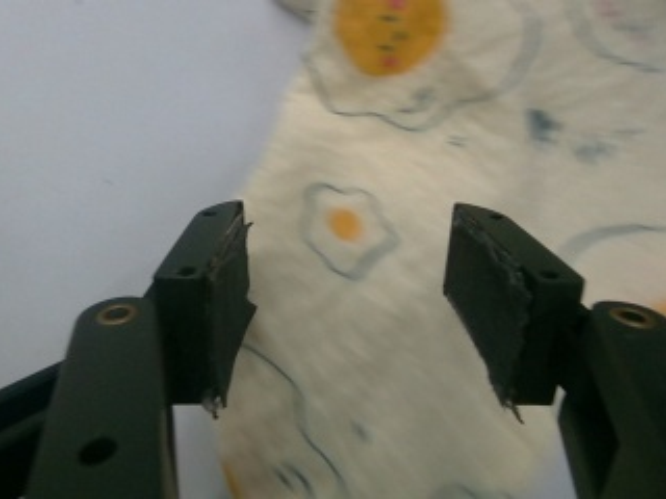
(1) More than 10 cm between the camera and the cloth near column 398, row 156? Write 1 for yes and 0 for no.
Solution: 1
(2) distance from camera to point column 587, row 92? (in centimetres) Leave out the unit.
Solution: 19
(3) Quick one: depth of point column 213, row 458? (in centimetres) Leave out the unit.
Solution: 11
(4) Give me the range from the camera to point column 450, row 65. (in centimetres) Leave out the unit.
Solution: 19
